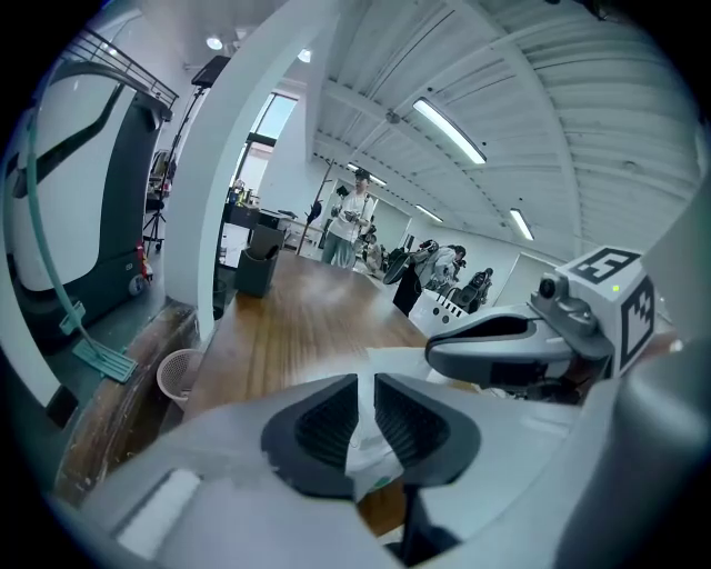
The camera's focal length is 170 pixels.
Prompt: Give the depth of the point at (448, 158) relative to the camera.
Response: approximately 2.2 metres

Prompt: Looking at this photo, is the point at (301, 136) or the point at (430, 323) farther from where the picture was taken?
Response: the point at (301, 136)

Prompt: What is the depth value of the point at (500, 221)?
Response: approximately 3.0 metres

